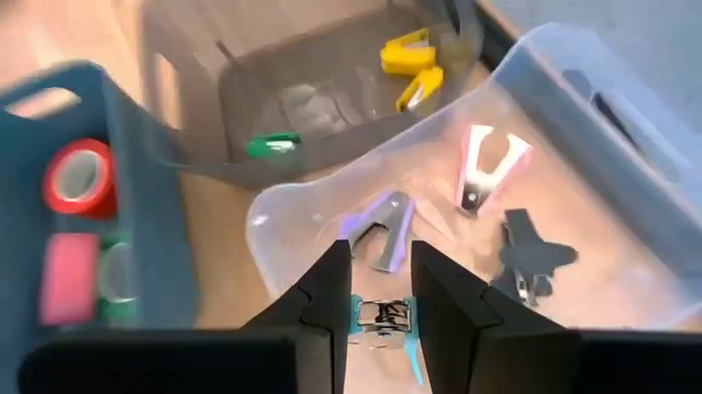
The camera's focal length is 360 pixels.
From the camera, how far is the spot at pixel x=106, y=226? 28.1 cm.
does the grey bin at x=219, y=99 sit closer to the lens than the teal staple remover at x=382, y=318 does No.
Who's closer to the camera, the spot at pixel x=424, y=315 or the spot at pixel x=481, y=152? The spot at pixel x=424, y=315.
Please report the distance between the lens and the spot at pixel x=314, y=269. 8.3 cm.
